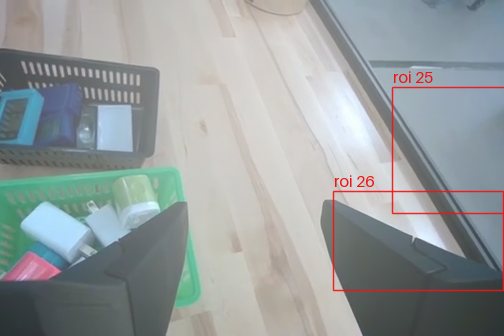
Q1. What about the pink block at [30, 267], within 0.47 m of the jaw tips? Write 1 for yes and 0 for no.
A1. 1

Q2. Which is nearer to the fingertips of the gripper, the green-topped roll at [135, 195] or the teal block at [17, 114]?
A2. Nearer: the green-topped roll

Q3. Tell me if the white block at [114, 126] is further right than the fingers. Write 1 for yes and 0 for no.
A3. 0

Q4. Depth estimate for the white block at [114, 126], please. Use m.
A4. Close to 0.319 m.

